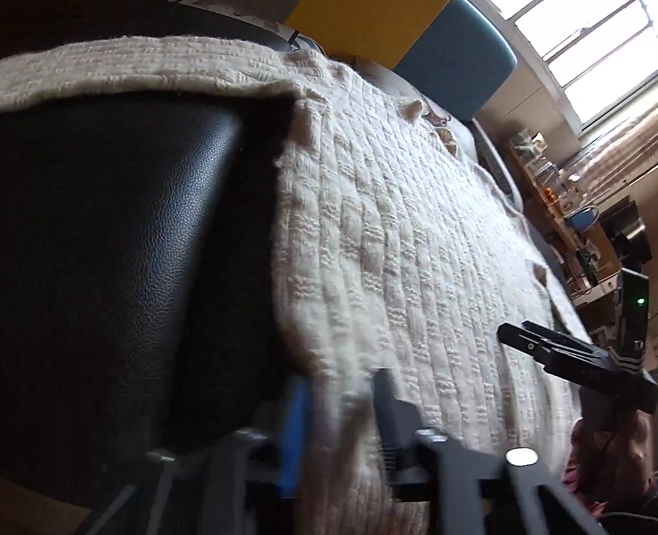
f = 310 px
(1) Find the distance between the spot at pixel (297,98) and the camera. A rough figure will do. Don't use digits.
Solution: two hundred three millimetres
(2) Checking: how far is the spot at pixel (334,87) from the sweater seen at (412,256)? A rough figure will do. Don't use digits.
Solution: two hundred five millimetres
